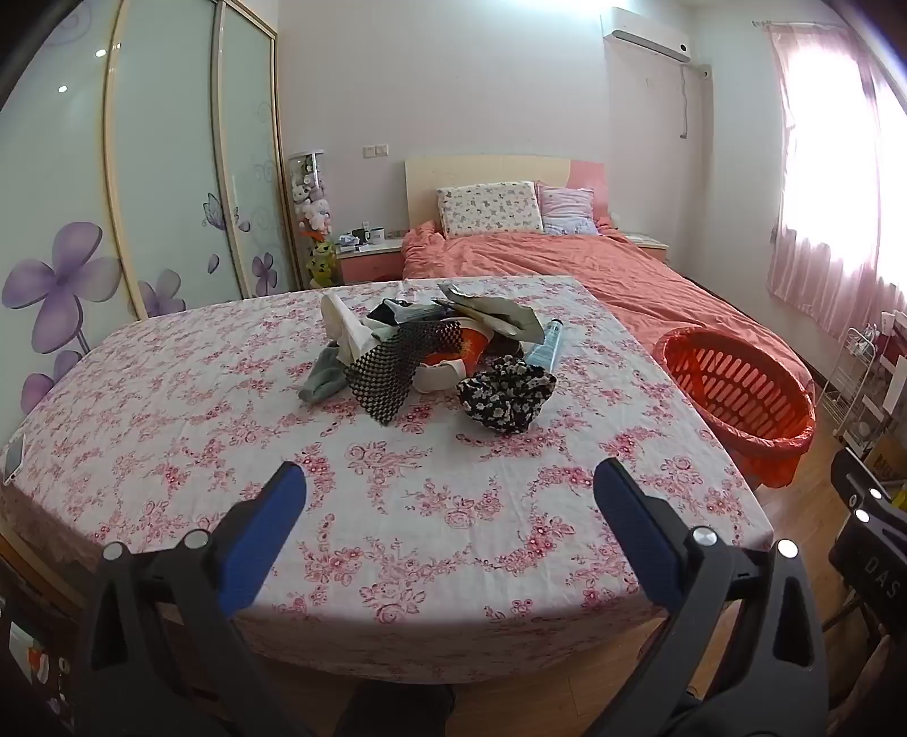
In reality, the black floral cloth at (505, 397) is 6.5 cm wide.
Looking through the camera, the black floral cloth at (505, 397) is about 29.6 cm away.
